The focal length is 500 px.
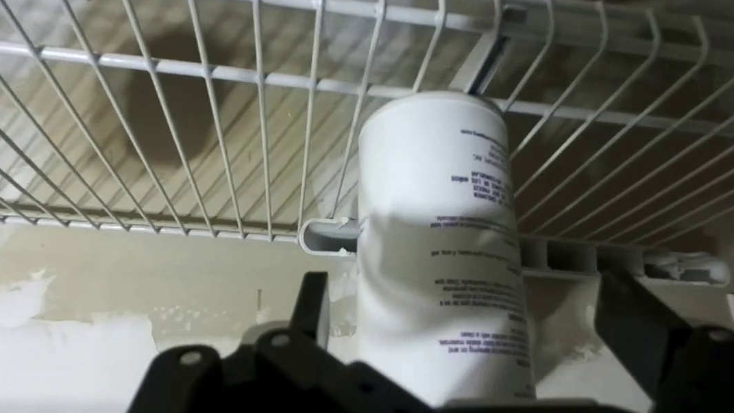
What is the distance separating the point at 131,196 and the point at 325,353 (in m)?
0.325

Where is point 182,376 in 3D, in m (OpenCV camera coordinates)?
(-0.037, 0.034, 0.100)

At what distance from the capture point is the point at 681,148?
0.999 feet

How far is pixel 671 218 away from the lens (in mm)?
400

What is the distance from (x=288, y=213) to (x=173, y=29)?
22.2 centimetres

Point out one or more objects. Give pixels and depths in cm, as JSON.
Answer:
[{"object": "pale wall", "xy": [225, 277], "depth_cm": 47.7}, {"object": "bottle", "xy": [441, 250], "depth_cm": 21.3}]

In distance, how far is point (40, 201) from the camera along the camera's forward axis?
1.327ft

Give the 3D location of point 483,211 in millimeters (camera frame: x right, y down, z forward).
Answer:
(52, 3, 225)

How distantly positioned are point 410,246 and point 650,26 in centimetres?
14.7

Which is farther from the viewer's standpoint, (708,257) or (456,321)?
(708,257)

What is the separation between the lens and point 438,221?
21.9 centimetres

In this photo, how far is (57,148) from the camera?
1.050 ft

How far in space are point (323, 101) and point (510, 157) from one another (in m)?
0.125

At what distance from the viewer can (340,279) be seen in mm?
491

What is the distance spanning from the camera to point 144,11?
0.215 m

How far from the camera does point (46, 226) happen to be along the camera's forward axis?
0.469 m

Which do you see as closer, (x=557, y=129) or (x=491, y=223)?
(x=491, y=223)

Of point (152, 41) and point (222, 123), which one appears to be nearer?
point (152, 41)
